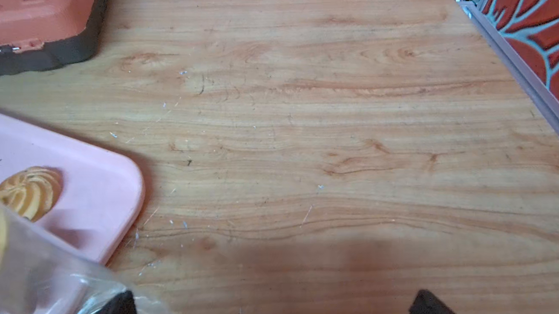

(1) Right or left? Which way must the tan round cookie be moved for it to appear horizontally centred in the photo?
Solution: Right
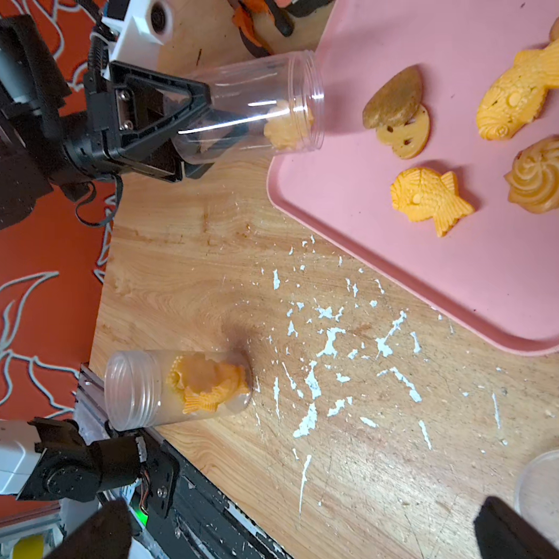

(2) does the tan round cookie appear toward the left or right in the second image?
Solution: Right
